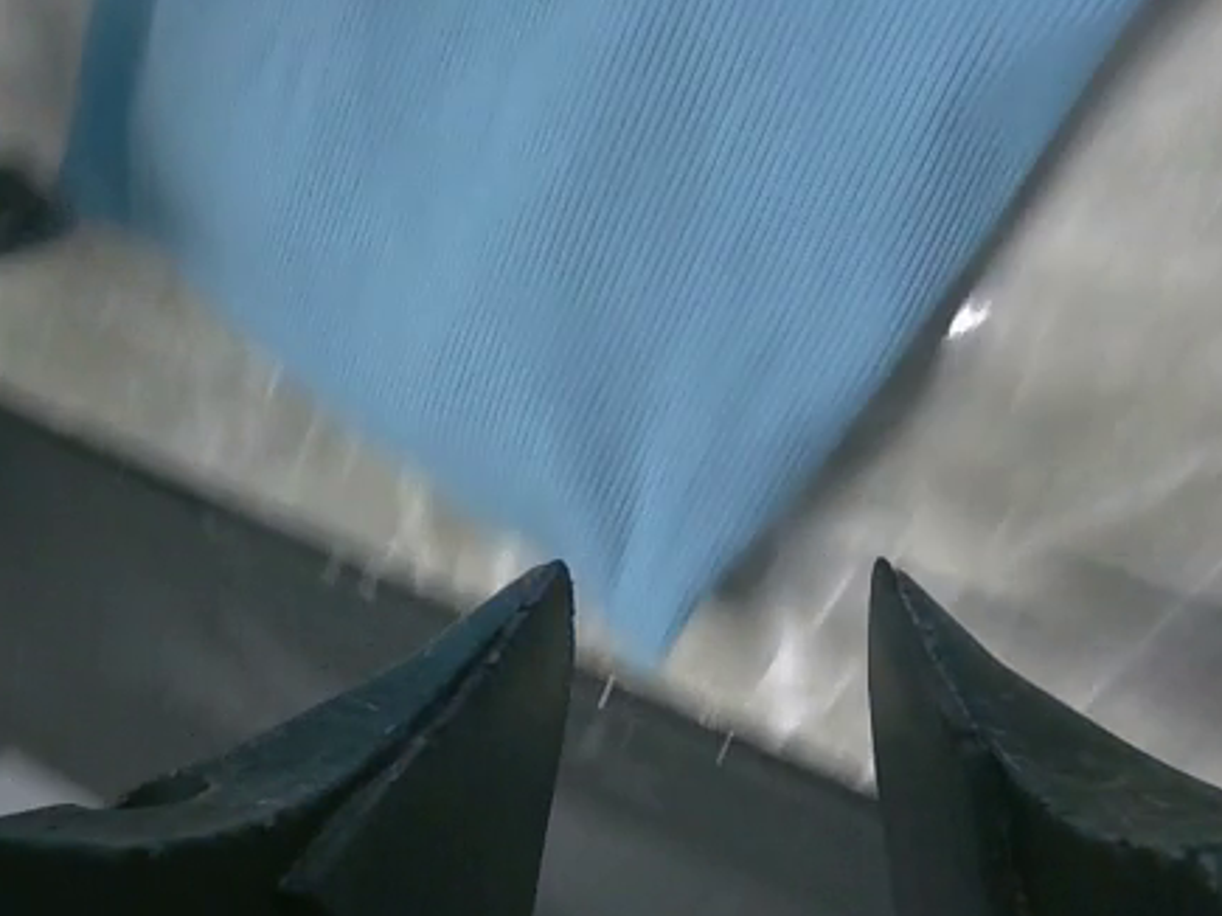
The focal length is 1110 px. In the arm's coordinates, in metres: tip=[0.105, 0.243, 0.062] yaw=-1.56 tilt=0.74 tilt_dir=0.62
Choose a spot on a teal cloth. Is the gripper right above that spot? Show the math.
Teal cloth: pixel (585, 127)
Where the gripper would land: (870, 488)
Offset right in the picture ~ -0.041 m
Offset up in the picture ~ 0.061 m
Picture right, in the arm's axes = (cos(yaw), sin(yaw)) = (cos(-1.56), sin(-1.56)) = (0.011, -1.000)
Picture up, in the arm's axes = (-sin(yaw), cos(yaw)) = (1.000, 0.011)
Move = offset right * picture right + offset up * picture up = -0.041 * (0.011, -1.000) + 0.061 * (1.000, 0.011) = (0.061, 0.042) m
New position = tip + move = (0.105, 0.243) + (0.061, 0.042) = (0.166, 0.285) m
Length of the move = sqrt(0.061**2 + 0.042**2) = 0.074 m
Lined up (within 0.02 m)? 0.074 >= 0.02, so no
